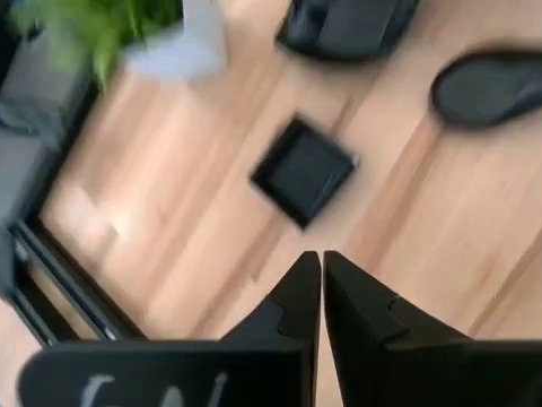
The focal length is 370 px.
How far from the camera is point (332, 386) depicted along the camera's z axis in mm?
252

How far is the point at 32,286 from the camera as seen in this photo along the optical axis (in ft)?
1.283

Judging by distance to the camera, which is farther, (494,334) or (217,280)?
(217,280)

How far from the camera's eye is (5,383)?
40.1 centimetres

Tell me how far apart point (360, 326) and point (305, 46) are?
9.24 inches

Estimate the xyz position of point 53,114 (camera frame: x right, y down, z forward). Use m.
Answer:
(-0.226, -0.092, 0.392)

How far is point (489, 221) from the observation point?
0.720 ft

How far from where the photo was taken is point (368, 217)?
0.831ft

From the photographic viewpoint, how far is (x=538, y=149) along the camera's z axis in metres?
0.212

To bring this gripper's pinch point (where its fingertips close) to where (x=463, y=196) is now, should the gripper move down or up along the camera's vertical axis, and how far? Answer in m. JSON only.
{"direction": "up", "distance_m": 0.025}

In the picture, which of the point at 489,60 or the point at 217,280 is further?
the point at 217,280

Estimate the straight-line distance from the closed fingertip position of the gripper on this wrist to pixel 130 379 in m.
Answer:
0.080

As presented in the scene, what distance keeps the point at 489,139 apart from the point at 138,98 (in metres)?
0.309

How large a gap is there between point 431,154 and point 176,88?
9.19 inches

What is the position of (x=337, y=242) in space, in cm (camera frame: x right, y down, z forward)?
(4.8, 2.8, 26.1)

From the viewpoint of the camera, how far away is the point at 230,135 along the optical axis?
0.312 m

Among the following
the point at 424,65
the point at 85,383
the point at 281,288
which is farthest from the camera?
the point at 424,65

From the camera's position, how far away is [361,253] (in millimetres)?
253

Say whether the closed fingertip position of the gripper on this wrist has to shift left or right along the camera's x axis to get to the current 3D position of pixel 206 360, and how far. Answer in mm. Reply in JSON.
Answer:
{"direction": "left", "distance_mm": 22}

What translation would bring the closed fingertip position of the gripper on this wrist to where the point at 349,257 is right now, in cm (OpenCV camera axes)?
(4.0, 1.8, 14.8)

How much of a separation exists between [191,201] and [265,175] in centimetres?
8.0

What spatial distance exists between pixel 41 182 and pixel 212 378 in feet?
1.431

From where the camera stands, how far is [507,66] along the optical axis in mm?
217

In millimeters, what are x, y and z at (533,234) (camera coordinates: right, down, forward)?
(157, 19, 208)

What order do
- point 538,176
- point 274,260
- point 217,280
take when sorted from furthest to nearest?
point 217,280, point 274,260, point 538,176

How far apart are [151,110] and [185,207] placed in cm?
10.5
